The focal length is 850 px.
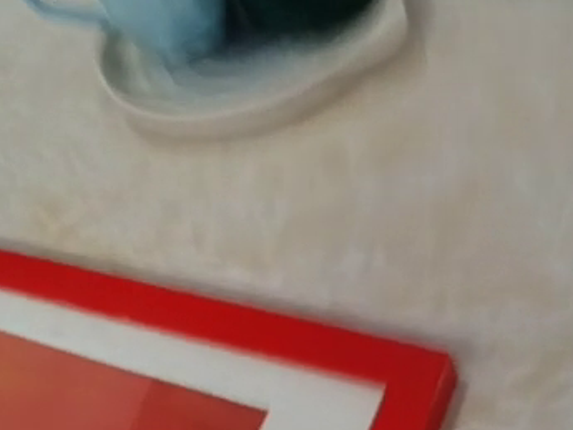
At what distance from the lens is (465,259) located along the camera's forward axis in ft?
1.230

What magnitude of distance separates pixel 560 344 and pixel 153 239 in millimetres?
215

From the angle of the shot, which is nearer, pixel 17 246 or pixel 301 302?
pixel 301 302

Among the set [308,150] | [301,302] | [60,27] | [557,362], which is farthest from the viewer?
[60,27]

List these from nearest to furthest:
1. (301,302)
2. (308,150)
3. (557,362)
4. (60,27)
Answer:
1. (557,362)
2. (301,302)
3. (308,150)
4. (60,27)

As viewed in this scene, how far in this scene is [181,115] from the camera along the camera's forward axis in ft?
1.522

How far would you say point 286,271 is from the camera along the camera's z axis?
1.317 feet

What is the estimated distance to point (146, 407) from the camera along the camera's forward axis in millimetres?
365

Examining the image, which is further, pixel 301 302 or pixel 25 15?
pixel 25 15

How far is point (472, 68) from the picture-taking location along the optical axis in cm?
45.5

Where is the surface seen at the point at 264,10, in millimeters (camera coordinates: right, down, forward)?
(-12, -112, 464)

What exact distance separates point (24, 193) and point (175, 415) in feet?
0.673

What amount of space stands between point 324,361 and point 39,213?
0.219 meters

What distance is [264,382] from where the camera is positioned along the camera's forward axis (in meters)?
0.358

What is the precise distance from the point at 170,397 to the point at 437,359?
0.119 metres

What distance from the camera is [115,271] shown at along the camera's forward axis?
1.427ft

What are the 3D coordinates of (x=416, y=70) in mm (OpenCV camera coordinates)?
(72, -81, 467)

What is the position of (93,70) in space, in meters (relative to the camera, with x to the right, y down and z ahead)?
(-0.129, -0.097, 0.564)

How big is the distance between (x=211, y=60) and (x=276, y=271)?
0.164 meters

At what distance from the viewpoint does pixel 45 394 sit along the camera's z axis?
0.387m

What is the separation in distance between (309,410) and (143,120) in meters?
0.213

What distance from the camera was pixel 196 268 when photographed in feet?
1.375

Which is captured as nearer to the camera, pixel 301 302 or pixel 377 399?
pixel 377 399
